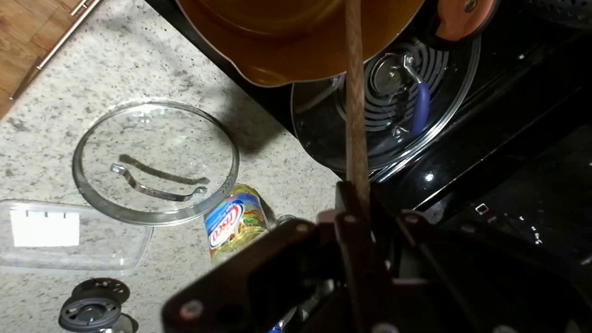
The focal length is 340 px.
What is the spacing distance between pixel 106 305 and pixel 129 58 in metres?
0.442

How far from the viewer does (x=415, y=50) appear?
47.4 cm

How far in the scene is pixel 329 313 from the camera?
0.278ft

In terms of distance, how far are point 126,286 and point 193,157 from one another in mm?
335

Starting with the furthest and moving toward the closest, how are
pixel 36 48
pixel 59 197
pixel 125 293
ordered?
1. pixel 36 48
2. pixel 125 293
3. pixel 59 197

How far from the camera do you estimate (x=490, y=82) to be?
56.8 cm

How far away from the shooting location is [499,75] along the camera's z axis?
566 mm

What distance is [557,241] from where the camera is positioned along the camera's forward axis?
435 mm

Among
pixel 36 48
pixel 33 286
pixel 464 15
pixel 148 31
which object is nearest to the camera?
pixel 464 15

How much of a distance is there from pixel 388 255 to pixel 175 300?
0.082 m

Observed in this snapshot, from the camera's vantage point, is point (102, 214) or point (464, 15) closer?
point (464, 15)

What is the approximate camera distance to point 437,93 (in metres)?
0.549

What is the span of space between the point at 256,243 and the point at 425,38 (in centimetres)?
27.1

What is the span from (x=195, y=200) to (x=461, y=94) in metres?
0.476

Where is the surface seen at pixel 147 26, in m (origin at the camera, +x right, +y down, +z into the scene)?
(-0.179, -0.167, 0.403)

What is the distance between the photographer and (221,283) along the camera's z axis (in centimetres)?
9.3

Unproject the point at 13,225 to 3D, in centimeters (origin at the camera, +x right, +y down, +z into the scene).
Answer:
(-42.7, 8.7, 50.8)

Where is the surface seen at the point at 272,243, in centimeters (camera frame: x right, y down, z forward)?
(-0.9, 2.5, 11.1)

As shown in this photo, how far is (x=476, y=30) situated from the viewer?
0.968 feet

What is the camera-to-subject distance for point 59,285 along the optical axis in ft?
2.015

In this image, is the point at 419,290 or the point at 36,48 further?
the point at 36,48

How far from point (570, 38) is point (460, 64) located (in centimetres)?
18.5

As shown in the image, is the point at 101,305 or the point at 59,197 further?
the point at 101,305
